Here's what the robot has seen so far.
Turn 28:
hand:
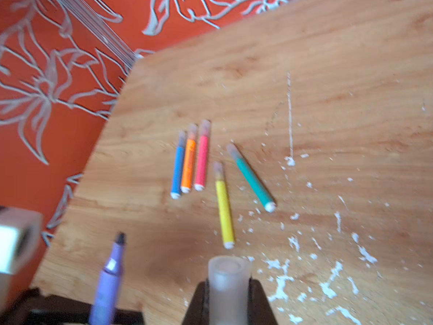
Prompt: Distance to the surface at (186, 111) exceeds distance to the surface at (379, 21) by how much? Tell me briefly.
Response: Something like 172 millimetres.

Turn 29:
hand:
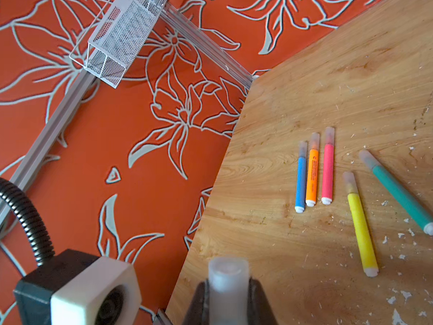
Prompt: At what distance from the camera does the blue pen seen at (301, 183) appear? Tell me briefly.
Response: Looks like 422 millimetres.

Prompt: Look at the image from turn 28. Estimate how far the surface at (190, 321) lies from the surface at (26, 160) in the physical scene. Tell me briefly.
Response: It's about 701 millimetres.

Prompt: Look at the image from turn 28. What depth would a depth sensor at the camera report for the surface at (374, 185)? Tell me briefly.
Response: Maybe 282 millimetres.

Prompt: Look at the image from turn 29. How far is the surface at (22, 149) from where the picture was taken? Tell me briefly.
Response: The camera is 570 millimetres from the surface at (22, 149).

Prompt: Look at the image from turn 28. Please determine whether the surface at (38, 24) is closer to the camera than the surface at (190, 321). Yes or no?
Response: No.

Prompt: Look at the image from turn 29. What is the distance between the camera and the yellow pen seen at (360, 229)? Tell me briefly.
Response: I'd estimate 299 millimetres.

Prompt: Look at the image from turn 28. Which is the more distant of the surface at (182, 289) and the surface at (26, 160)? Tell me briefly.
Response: The surface at (26, 160) is further.

